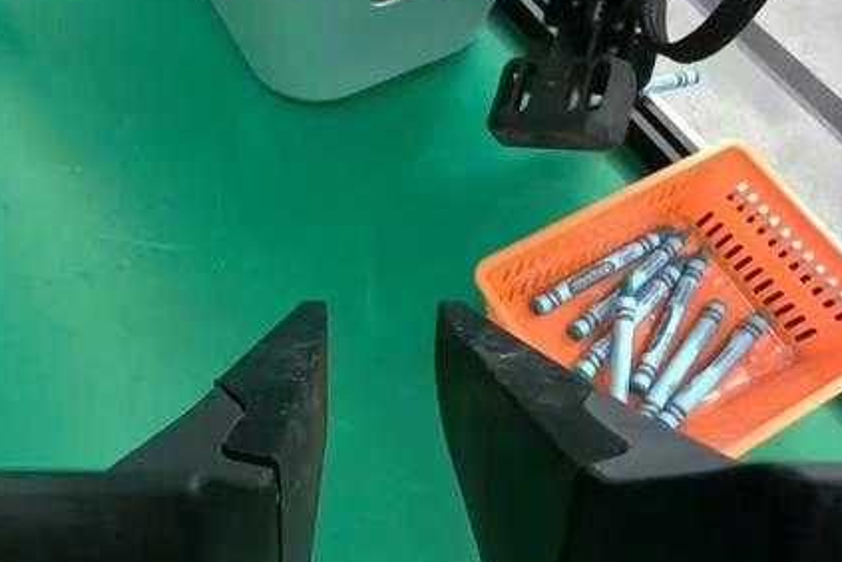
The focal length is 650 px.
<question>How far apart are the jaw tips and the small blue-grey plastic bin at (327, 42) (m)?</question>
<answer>The gap is 0.241 metres.</answer>
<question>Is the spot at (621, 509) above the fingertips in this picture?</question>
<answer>No.</answer>
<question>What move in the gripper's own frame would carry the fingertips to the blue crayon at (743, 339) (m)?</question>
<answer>You'd move 0.186 metres right, 0.102 metres down and 0.174 metres forward.</answer>
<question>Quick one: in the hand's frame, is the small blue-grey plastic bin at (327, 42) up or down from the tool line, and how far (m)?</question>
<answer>The up/down offset of the small blue-grey plastic bin at (327, 42) from the tool axis, in the gripper frame, is 0.029 metres up.</answer>
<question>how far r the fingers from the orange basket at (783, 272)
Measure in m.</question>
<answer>Around 0.283 metres, I'd say.</answer>
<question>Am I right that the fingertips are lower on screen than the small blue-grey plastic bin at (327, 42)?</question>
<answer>Yes.</answer>
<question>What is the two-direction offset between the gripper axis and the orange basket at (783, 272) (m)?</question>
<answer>Aligning the claw with the orange basket at (783, 272) in the gripper's frame takes 0.204 metres right and 0.070 metres down.</answer>
